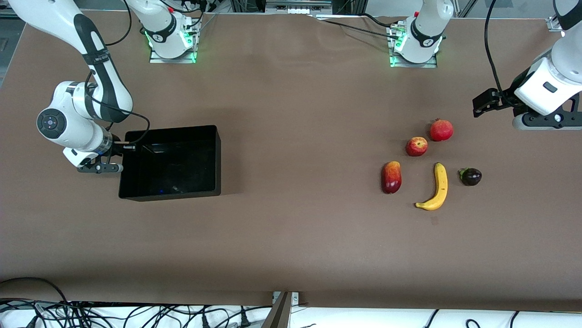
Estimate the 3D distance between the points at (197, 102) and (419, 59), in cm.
93.6
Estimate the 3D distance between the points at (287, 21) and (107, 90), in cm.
85.2
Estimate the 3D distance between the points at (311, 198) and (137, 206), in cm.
62.6
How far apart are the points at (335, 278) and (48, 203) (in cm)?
104.7
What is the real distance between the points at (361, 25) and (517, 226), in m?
0.996
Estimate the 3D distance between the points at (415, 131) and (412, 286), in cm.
56.4
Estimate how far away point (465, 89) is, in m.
1.212
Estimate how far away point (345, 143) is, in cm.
114.0
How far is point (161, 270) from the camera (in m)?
0.990
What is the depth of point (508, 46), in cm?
128.2
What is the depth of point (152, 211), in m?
1.055
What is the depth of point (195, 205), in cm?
106.4
